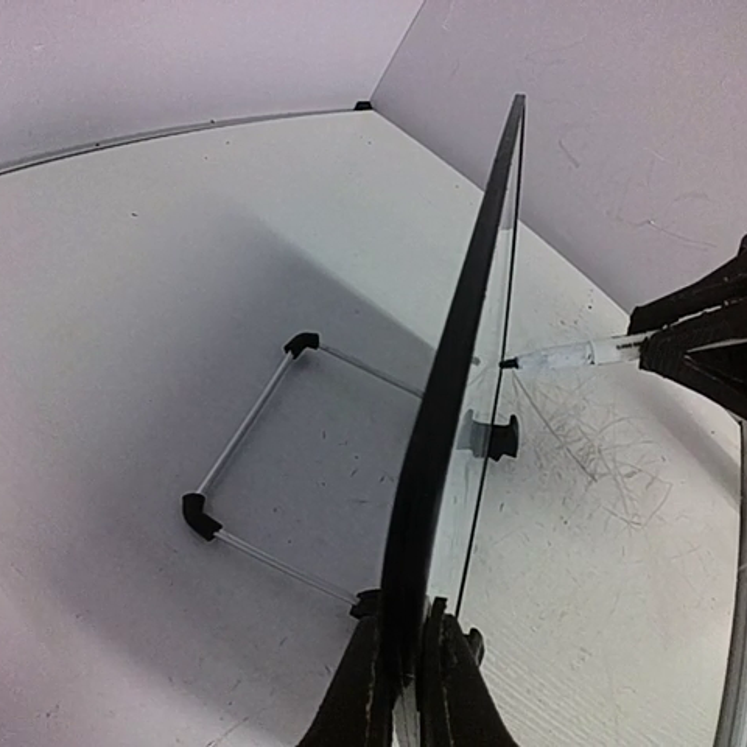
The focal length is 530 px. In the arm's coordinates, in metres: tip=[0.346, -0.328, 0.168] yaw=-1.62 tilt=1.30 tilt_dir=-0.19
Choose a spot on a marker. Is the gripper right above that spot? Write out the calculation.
Marker: at (603, 350)
Spot straight below the gripper: (249, 719)
Gap right in the image ≈ 0.078 m
Gap up in the image ≈ 0.113 m
Image right, in the arm's axes = (cos(yaw), sin(yaw)) = (cos(-1.62), sin(-1.62)) = (-0.049, -0.999)
Image up, in the arm's axes = (-sin(yaw), cos(yaw)) = (0.999, -0.049)
Move = gap right · image right + gap up · image up = 0.078 · (-0.049, -0.999) + 0.113 · (0.999, -0.049) = (0.109, -0.083) m
New position = tip + move = (0.346, -0.328) + (0.109, -0.083) = (0.455, -0.411) m
Length of the move = √(0.109² + (-0.083)²) = 0.137 m
Lined up (within 0.02 m)? 0.137 ≥ 0.02, so no
